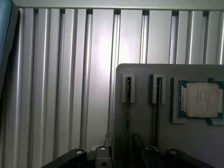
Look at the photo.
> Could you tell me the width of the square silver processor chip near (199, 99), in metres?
Roughly 0.039 m.
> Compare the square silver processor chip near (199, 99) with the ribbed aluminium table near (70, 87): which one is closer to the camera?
The square silver processor chip is the nearer one.
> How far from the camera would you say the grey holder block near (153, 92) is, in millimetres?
164 mm.
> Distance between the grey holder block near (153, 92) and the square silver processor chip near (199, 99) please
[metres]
~0.058 m
